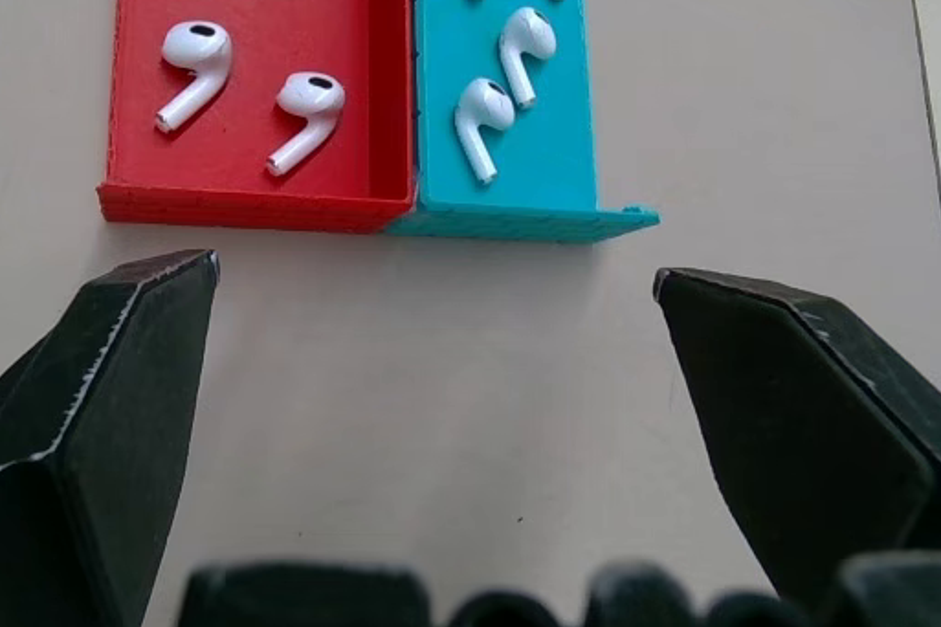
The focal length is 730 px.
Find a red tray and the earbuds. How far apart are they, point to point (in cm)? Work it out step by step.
Red tray: pixel (145, 74), depth ≈ 18.9 cm
Earbuds: pixel (206, 50), depth ≈ 18.5 cm
Offset in the image plane ≈ 1.8 cm
Depth offset = 18.9 - 18.5 = 0.4 cm
Straight-line distance = sqrt(offset in the image plane^2 + depth offset^2) = sqrt(1.8^2 + 0.4^2) = 1.8 cm
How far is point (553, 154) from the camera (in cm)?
22.4
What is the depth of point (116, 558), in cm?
6.6
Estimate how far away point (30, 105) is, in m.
0.180
